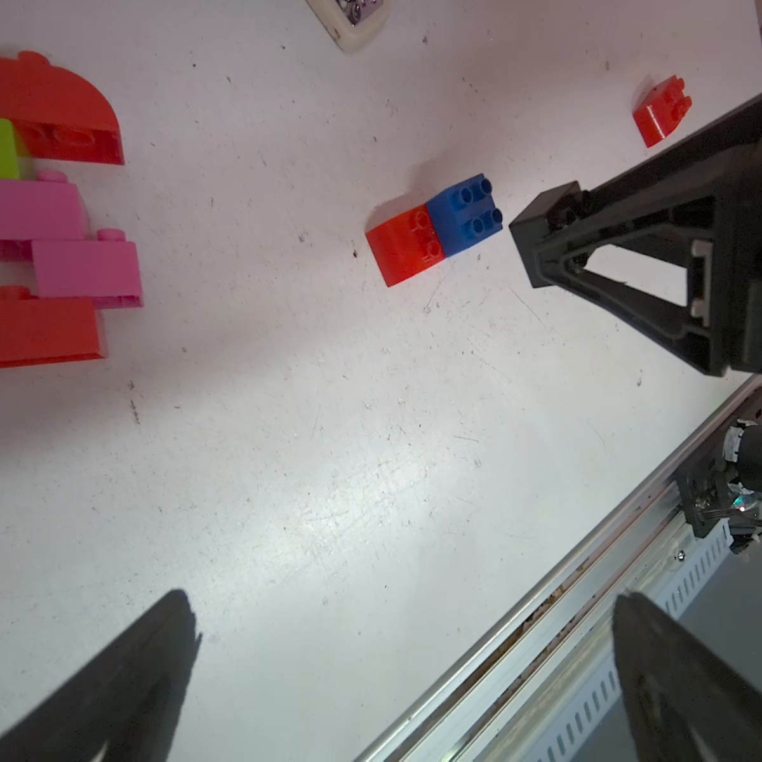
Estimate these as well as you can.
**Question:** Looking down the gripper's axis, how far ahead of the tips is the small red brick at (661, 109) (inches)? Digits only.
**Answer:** 14.3

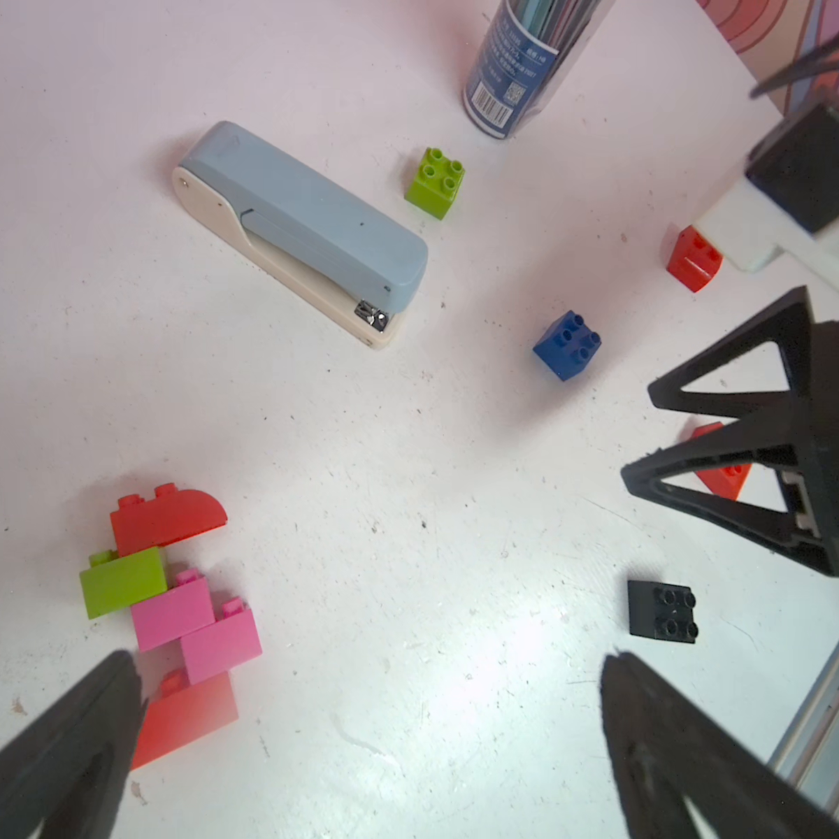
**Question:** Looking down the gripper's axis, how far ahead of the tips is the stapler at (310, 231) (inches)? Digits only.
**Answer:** 7.7

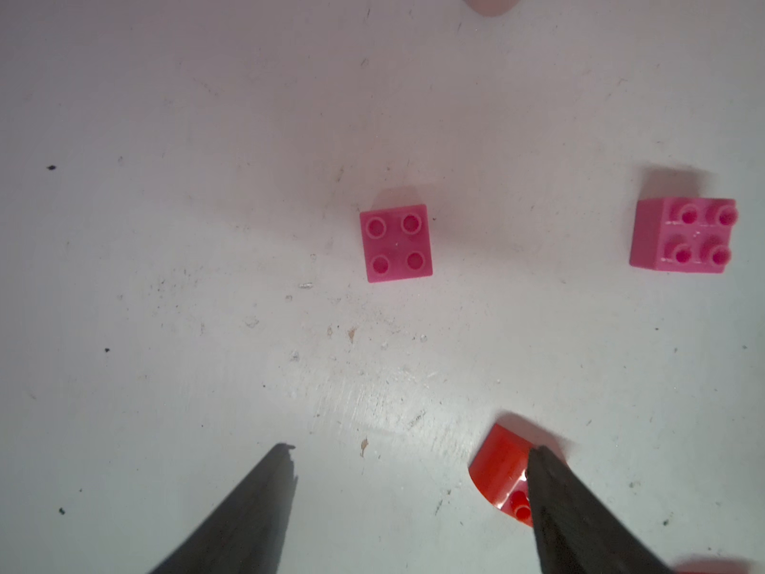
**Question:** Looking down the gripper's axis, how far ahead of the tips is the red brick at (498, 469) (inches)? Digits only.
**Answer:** 1.9

